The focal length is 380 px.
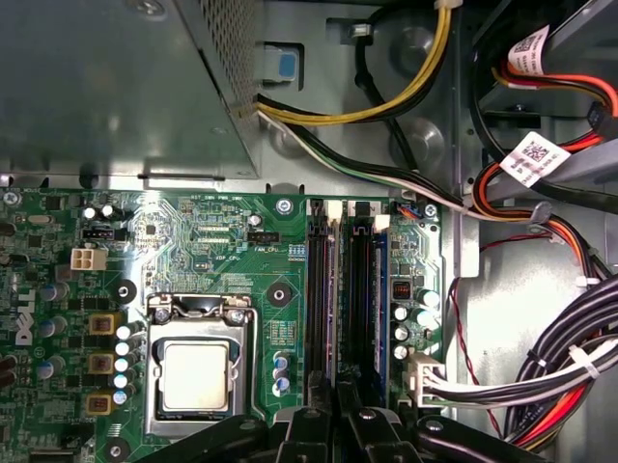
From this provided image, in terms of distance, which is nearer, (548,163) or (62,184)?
(548,163)

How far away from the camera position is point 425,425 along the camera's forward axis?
0.317ft

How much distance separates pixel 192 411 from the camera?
17.8 centimetres

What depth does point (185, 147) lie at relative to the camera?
14.4 cm

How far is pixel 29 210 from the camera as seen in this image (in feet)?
0.610

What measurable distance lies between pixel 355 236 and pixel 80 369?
0.480ft

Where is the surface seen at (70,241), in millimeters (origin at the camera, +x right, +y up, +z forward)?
(-116, -2, 186)

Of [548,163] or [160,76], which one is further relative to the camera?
[548,163]

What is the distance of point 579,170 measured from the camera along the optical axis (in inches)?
4.50

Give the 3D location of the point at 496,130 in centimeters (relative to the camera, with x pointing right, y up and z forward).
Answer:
(10.0, 5.6, 20.2)

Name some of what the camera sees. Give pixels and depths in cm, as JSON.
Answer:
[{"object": "green motherboard", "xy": [221, 251], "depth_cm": 18.8}, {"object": "processor socket", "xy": [195, 370], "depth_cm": 17.8}]

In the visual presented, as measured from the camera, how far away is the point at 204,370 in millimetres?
178

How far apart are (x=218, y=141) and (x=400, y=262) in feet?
0.343

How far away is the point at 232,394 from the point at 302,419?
0.089m

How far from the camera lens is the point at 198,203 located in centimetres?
18.9

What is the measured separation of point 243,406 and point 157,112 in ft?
0.445

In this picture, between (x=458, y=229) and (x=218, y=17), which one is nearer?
(x=218, y=17)

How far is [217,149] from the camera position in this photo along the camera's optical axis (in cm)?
14.6
